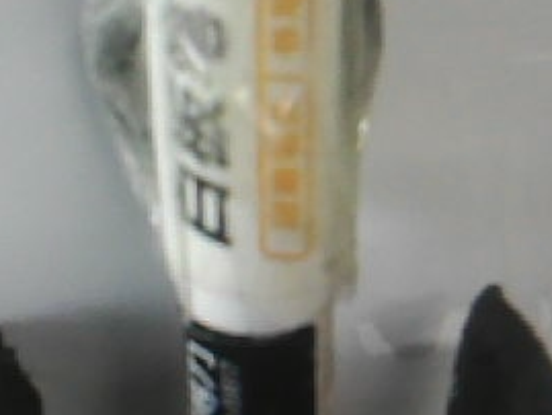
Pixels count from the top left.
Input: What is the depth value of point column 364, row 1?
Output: 9.1cm.
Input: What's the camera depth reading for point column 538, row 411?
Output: 10.0cm.
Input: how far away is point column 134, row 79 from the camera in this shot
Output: 9.3cm.
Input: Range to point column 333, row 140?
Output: 8.5cm.
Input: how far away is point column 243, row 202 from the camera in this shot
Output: 8.5cm.
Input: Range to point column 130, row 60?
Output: 9.3cm.
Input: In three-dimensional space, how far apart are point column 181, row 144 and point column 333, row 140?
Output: 1.3cm.
